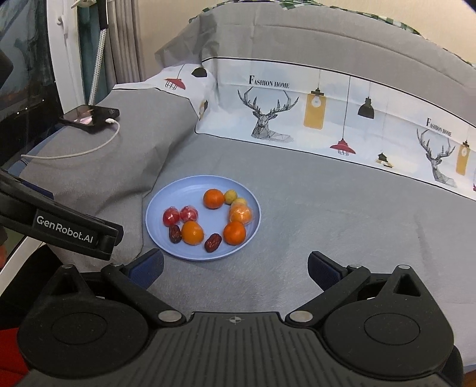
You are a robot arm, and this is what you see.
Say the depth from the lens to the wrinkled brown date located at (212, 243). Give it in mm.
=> 337
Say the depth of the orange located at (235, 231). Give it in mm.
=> 343
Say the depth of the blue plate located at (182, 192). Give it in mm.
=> 435
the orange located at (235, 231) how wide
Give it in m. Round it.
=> 0.04
